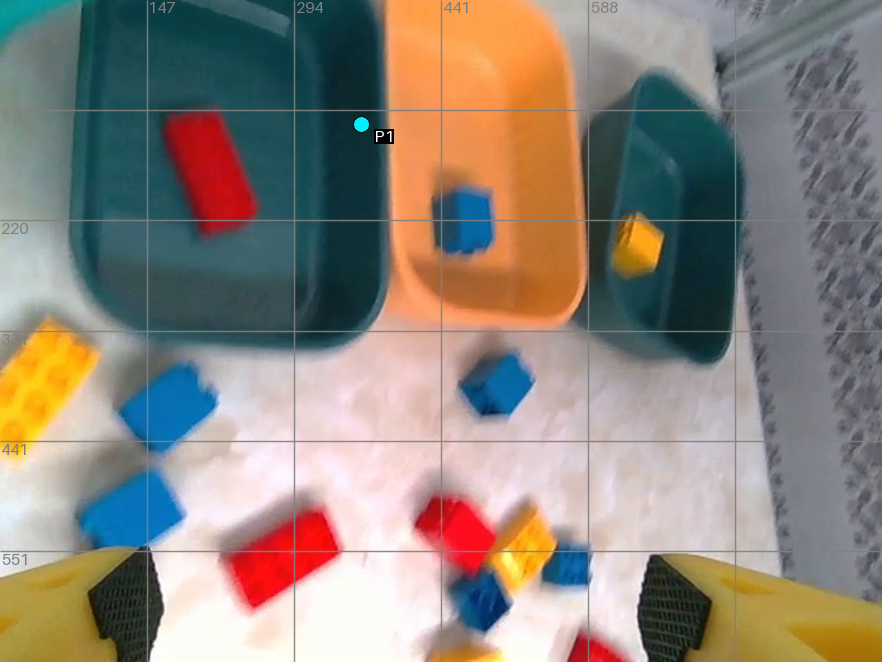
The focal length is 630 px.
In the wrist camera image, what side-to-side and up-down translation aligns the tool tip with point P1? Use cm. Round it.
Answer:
left by 2 and up by 3
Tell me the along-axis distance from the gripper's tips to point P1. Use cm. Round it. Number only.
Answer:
34
